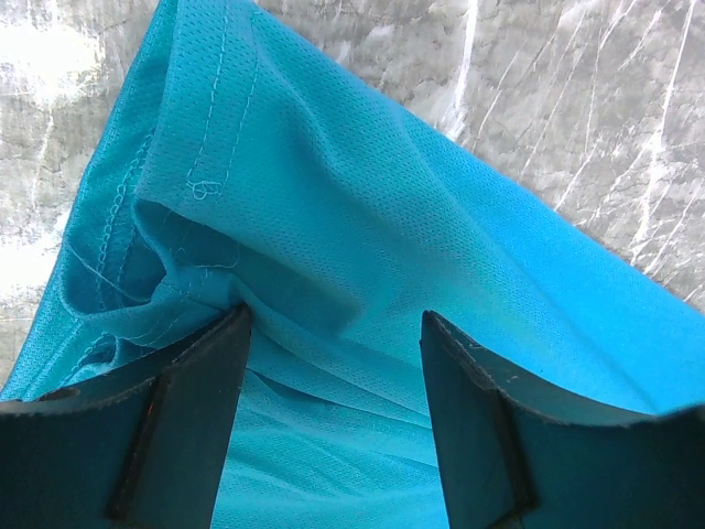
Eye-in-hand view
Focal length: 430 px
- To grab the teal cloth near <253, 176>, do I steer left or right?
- left
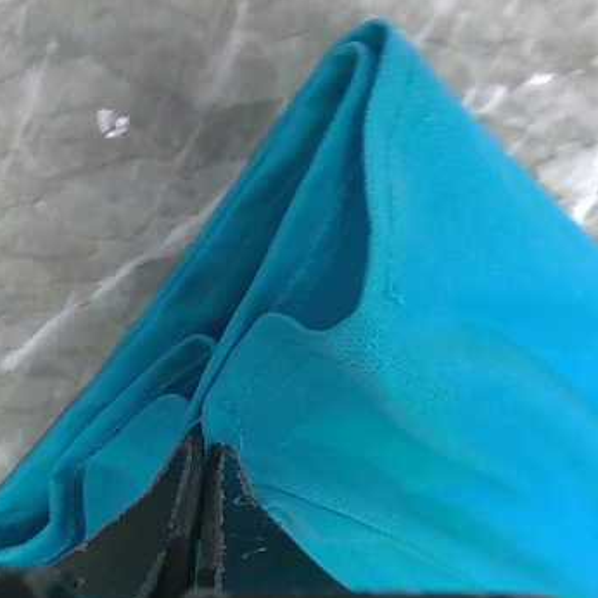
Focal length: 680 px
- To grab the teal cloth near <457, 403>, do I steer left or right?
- right
